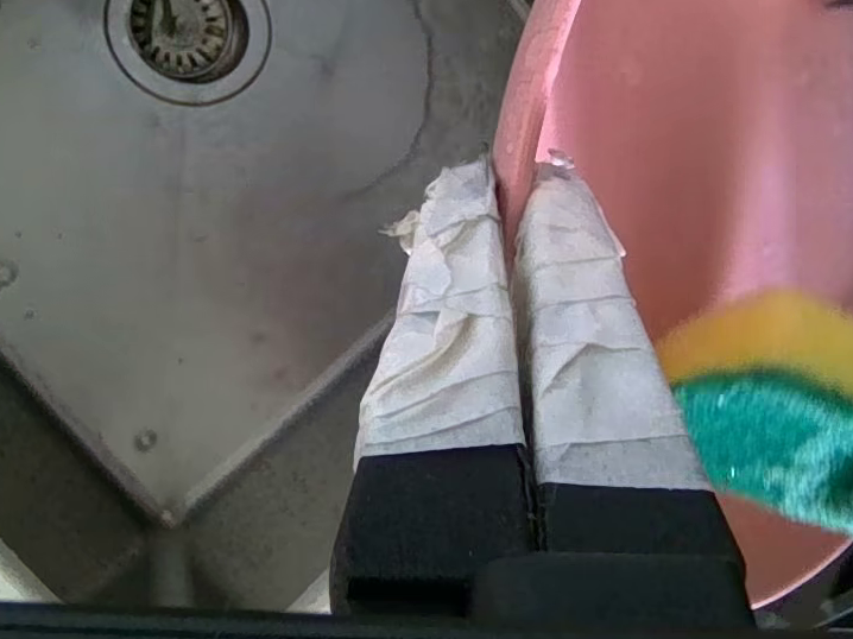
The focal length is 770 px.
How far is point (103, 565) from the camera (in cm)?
39.2
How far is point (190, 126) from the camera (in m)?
0.565
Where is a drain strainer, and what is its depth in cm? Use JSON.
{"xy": [187, 10], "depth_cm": 57.5}
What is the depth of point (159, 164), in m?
0.555
